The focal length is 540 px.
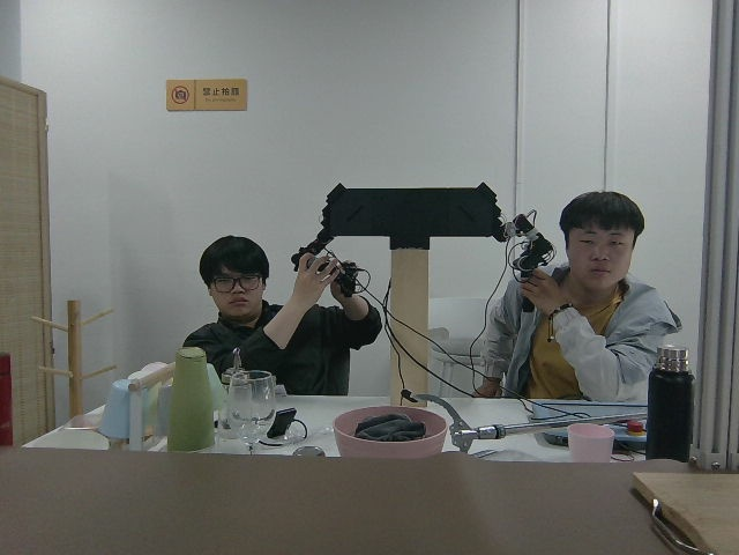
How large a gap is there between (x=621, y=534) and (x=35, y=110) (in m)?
2.056

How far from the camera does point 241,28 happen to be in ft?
8.519

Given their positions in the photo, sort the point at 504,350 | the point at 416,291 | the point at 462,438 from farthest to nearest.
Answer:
the point at 504,350 → the point at 416,291 → the point at 462,438

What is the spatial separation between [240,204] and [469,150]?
1.140 meters

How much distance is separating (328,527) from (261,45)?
8.253 ft

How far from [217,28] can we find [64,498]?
249.8 cm

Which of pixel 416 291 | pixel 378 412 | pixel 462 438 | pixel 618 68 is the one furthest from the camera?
pixel 618 68

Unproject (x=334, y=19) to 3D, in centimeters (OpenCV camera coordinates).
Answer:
(-17.3, -125.7, 258.2)

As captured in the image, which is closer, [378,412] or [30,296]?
[378,412]

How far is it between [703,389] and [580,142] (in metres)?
2.110

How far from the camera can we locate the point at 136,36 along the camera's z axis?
8.587ft

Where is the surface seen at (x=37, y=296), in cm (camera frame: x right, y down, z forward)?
(-113.7, 5.5, 183.1)

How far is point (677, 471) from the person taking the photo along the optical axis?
2.239 feet

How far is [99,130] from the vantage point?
2645 mm

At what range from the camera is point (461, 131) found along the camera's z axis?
2.582m

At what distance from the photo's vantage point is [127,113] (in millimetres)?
2636

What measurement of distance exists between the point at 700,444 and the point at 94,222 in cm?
270.8

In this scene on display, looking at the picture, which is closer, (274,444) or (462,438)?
(462,438)

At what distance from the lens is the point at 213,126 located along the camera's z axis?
262.2cm

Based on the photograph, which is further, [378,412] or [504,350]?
[504,350]

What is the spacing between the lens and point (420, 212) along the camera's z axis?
131.0 cm

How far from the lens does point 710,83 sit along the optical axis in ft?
2.253

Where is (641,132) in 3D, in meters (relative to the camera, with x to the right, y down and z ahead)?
(1.286, -0.703, 2.544)
